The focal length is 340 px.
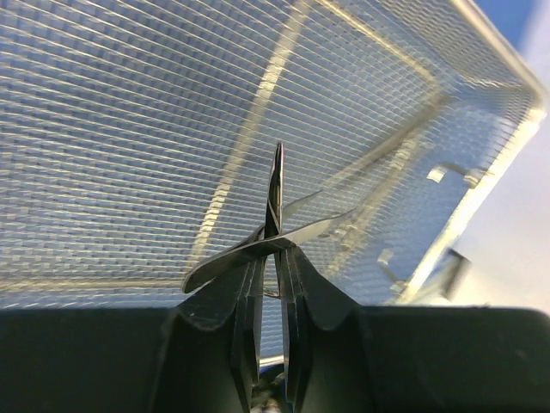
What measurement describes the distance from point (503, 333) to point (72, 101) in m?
0.185

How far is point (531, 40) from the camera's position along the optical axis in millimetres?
300

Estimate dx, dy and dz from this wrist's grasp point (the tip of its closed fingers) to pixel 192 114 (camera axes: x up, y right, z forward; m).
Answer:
(0.070, -0.043, 0.042)

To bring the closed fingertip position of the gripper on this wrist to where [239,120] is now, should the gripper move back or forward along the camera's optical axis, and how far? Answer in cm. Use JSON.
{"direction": "forward", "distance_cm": 5.7}

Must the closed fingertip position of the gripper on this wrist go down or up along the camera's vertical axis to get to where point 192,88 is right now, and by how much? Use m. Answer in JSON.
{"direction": "up", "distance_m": 0.082}

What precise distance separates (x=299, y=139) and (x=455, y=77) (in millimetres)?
138

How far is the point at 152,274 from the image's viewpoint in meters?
0.237

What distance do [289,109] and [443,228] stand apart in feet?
0.555

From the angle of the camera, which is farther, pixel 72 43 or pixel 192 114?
pixel 192 114

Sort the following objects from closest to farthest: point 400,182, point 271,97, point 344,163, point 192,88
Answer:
1. point 192,88
2. point 271,97
3. point 344,163
4. point 400,182

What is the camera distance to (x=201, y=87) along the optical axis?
185mm

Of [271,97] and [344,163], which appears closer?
[271,97]

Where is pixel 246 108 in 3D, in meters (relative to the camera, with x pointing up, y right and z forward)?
(0.058, -0.016, 0.204)

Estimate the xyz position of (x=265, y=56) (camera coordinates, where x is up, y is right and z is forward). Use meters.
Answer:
(0.085, -0.005, 0.193)

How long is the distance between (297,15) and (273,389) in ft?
1.249

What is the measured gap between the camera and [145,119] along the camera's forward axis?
180mm

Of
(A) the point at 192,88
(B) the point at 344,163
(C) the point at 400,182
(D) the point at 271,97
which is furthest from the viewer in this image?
(C) the point at 400,182

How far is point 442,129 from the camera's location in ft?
0.944

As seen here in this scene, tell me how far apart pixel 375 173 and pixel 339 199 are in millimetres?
39

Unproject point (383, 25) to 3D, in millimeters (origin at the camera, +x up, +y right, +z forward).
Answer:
(116, 71, 217)

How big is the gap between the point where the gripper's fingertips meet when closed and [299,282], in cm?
5.6

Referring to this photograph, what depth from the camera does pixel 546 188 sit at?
0.374m

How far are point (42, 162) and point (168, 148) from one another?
6.2 centimetres

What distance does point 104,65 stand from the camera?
15.9 centimetres

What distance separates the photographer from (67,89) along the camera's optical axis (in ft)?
0.513

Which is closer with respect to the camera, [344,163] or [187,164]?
[187,164]

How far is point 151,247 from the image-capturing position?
0.739ft
